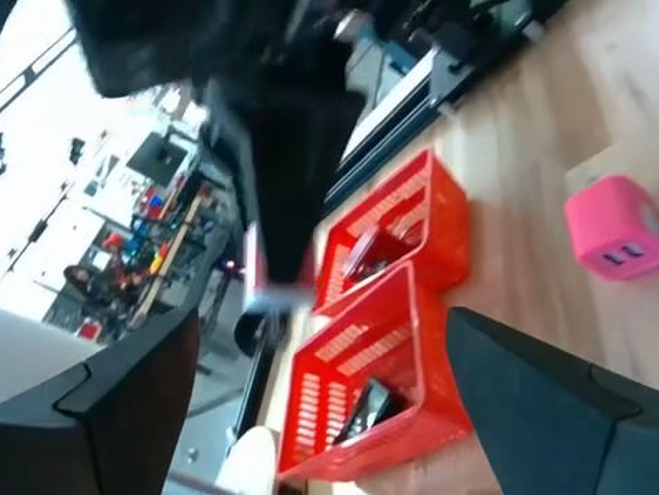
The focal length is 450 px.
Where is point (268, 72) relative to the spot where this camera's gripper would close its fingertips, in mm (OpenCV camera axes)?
(-22, -80, 43)

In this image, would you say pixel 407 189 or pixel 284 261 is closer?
pixel 284 261

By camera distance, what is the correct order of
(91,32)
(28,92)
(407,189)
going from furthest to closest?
(28,92) > (407,189) > (91,32)

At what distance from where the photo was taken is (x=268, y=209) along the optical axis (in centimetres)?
17.3

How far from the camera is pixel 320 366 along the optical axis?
38.7 centimetres

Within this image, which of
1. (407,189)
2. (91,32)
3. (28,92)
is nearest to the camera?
(91,32)

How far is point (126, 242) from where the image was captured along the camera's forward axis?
3.132 meters

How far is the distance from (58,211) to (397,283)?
3549 mm

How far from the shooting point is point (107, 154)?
135.27 inches

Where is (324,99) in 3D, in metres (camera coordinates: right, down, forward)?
(-0.002, -0.054, 0.162)

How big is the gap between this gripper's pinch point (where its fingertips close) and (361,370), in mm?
293

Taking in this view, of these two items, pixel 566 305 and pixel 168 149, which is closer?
pixel 566 305

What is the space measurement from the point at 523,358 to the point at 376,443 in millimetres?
218

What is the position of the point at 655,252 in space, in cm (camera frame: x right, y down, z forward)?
(15.5, 0.2, 22.4)

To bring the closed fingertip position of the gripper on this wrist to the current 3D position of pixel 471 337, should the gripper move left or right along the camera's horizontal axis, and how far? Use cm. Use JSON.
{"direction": "right", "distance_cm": 2.8}

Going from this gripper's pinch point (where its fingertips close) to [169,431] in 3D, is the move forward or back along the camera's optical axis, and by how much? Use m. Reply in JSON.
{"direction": "back", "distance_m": 0.040}

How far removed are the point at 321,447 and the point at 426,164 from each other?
24.8 cm

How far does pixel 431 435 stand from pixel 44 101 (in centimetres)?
399.4

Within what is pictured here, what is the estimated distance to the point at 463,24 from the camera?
17.98 inches

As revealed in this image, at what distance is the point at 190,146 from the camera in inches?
137.69

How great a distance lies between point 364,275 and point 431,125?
23.4 centimetres

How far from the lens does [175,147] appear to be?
3442 mm

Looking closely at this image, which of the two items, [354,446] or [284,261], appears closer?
[284,261]

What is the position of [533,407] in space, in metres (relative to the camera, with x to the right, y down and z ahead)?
(0.033, 0.026, 0.075)

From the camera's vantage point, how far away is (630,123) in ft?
0.954

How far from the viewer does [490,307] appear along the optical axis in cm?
31.5

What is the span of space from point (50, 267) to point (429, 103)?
3322 mm
